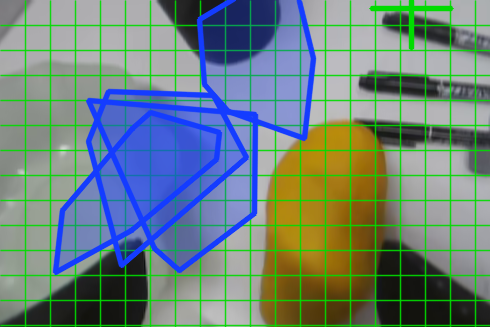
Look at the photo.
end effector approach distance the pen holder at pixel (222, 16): 18 cm
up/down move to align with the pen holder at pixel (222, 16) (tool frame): 7 cm up
